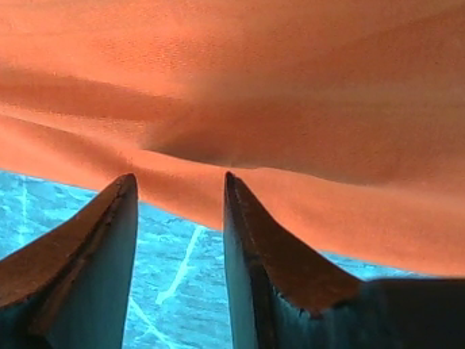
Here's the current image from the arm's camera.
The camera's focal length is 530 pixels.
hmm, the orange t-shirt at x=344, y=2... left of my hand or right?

Going by the photo, right.

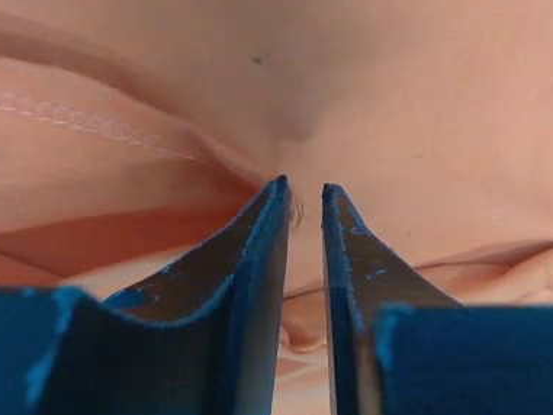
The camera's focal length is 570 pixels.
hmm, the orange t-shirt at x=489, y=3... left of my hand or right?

Going by the photo, right.

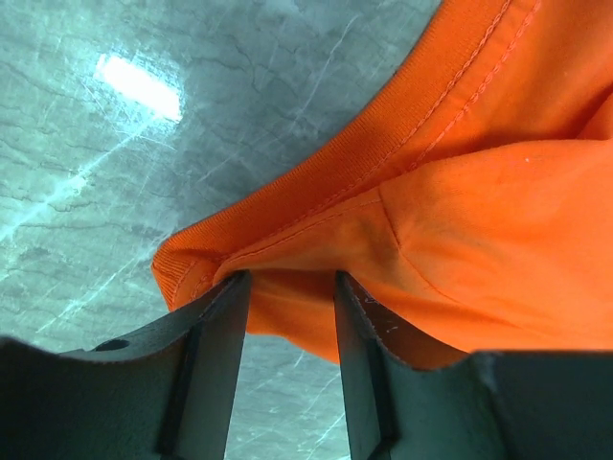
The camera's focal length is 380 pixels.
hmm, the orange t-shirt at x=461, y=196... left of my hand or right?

Going by the photo, right.

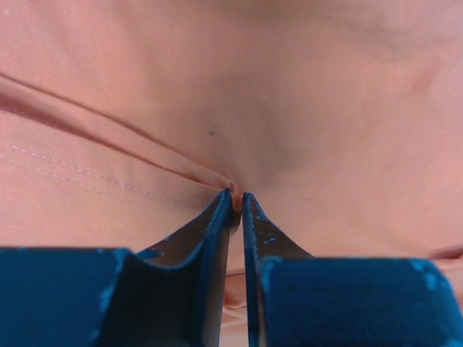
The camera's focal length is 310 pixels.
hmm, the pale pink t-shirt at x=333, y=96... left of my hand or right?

Going by the photo, right.

